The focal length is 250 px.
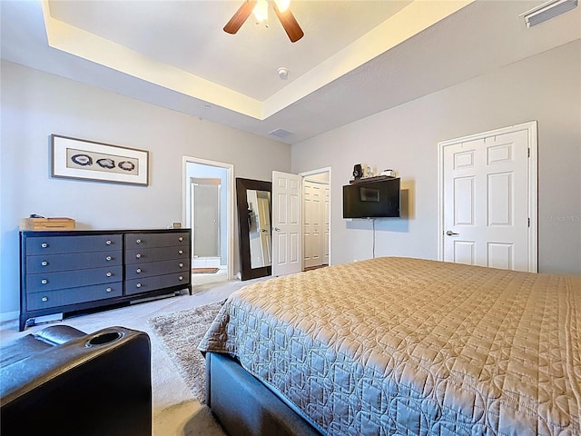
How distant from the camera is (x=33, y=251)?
2416mm

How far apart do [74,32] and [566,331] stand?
169 inches

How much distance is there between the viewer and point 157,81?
3139 mm

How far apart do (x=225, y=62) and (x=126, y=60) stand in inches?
44.5

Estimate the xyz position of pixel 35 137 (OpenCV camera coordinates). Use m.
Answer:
(-2.89, -0.91, 2.83)

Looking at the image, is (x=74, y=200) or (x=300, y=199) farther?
(x=300, y=199)

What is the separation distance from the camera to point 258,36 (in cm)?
269

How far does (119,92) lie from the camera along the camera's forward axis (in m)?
3.35

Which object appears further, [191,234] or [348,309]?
[191,234]

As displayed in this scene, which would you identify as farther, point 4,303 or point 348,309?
point 4,303

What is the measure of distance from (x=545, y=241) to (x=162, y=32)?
4558 mm

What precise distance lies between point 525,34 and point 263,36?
8.27ft

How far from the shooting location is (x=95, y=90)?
3211 millimetres

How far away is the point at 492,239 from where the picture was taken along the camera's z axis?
2920 millimetres

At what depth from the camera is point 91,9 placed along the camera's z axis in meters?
2.38

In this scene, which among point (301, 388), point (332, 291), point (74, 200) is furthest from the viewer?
point (74, 200)

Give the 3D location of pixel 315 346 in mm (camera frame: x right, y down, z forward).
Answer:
(82, 422, 820)

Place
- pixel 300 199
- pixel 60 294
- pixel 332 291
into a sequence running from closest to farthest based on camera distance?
pixel 332 291
pixel 60 294
pixel 300 199

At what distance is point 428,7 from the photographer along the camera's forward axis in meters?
2.20

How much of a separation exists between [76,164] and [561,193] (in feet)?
17.6

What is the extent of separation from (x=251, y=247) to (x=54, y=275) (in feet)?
9.08

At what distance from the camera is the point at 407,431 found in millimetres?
593

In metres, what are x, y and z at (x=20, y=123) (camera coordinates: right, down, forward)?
(-2.97, -1.03, 2.75)
